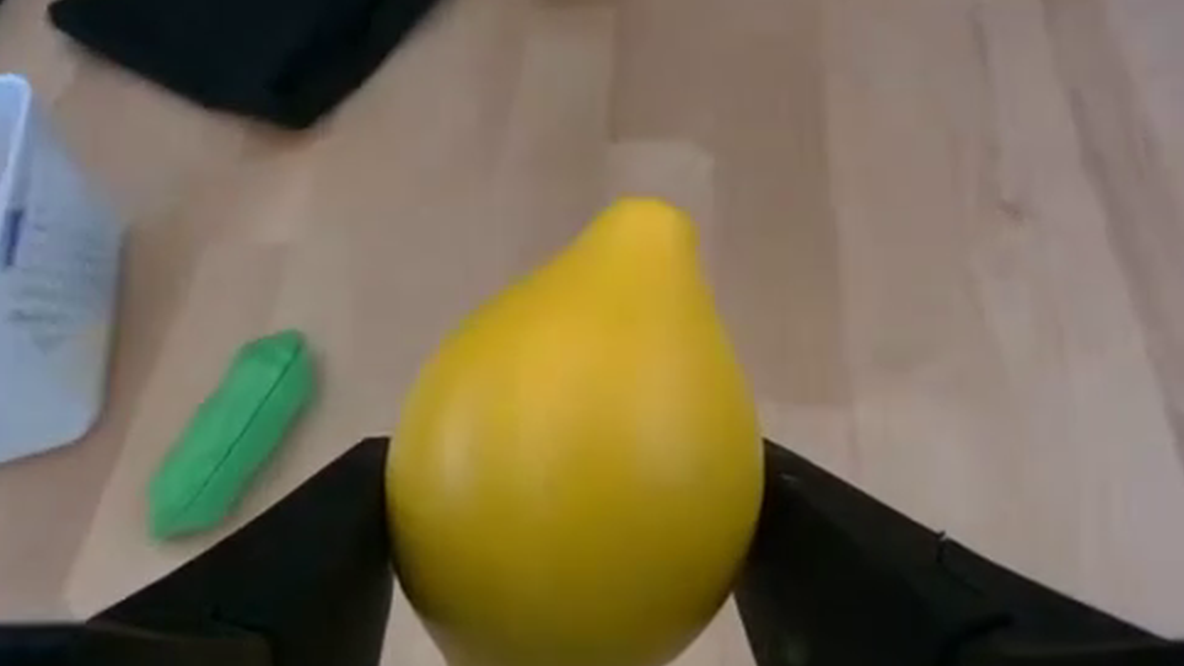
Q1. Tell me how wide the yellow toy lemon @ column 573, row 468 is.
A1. It's about 4.1 cm across.

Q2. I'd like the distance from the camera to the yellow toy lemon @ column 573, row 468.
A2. 7.6 cm, roughly.

